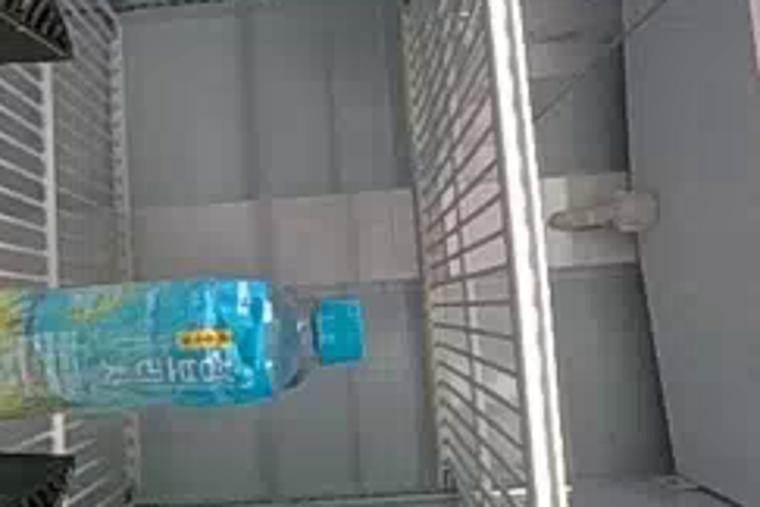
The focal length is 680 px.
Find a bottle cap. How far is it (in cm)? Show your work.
Pixel: (339, 317)
Edge pixels: (340, 298), (340, 361)
Size in pixels = 361 - 298 = 63 px
Real size ≈ 3.0 cm
Depth = focal length * real size / size in pixels = 680 * 3.0 / 63 = 32.4 cm
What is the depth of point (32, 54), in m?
0.181
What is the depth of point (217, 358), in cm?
31.1
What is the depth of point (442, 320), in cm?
56.8
